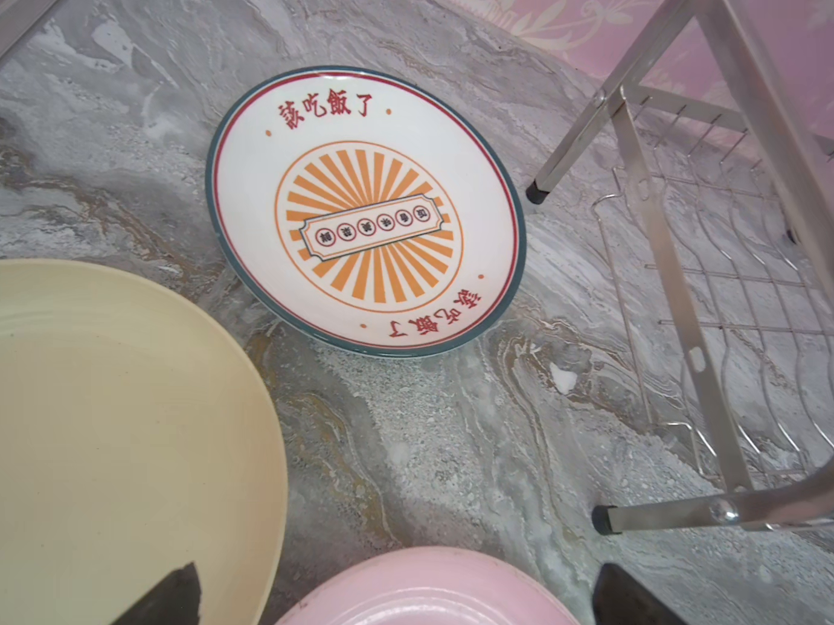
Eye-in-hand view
**How much does the wrist need to advance for the fingertips to be even with the cream plate near (8, 451)?**
About 70mm, forward only.

**Is the cream plate near (8, 451) sitting left or right of the fingertips?**
Easy: left.

